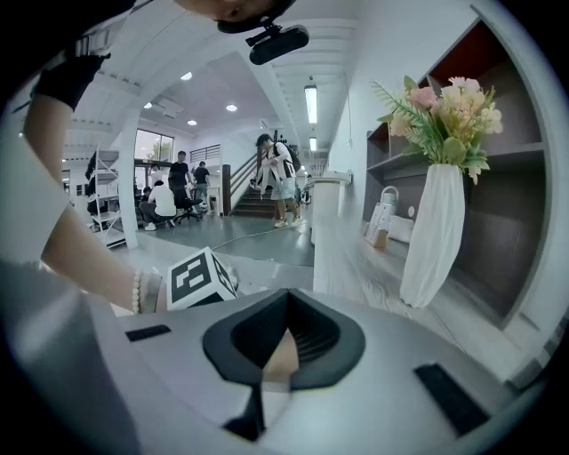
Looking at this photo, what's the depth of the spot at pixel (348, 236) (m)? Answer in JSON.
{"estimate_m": 0.49}
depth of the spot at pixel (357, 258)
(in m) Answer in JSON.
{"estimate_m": 0.32}
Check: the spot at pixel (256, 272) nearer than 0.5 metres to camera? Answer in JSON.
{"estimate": false}
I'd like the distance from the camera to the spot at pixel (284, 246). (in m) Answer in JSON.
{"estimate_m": 1.52}
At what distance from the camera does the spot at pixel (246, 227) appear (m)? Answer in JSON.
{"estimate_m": 2.25}
